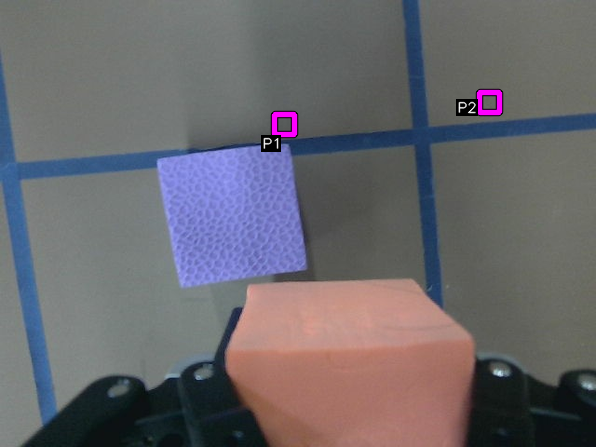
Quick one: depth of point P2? 24.1cm
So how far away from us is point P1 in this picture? 23.2cm
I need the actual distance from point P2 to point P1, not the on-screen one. 11.6cm
